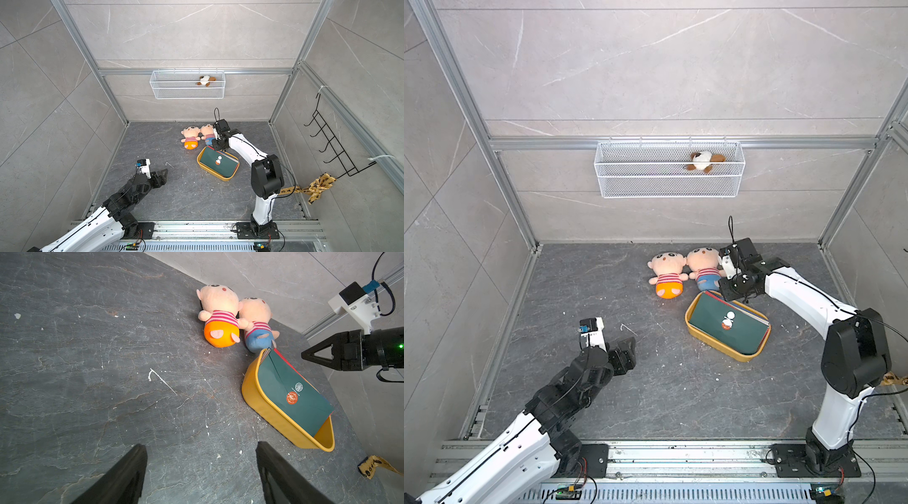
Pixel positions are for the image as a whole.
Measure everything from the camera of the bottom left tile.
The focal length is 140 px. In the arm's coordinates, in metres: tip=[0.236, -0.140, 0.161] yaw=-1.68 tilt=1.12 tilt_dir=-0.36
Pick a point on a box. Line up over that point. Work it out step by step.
Box: pixel (262, 404)
Going straight down, the gripper lands at: (154, 463)
Offset right in the picture ≈ 0.201 m
Offset up in the picture ≈ 0.104 m
Picture right, in the arm's axes = (cos(yaw), sin(yaw)) = (cos(-1.68), sin(-1.68)) = (-0.109, -0.994)
Picture up, in the arm's axes = (-sin(yaw), cos(yaw)) = (0.994, -0.109)
Move = offset right × picture right + offset up × picture up = 0.201 × (-0.109, -0.994) + 0.104 × (0.994, -0.109) = (0.081, -0.211) m
New position = tip + move = (0.236, -0.140) + (0.081, -0.211) = (0.317, -0.351) m
Length of the move = √(0.081² + (-0.211)²) = 0.226 m
Already lined up (within 0.02 m)? 0.226 ≥ 0.02, so no
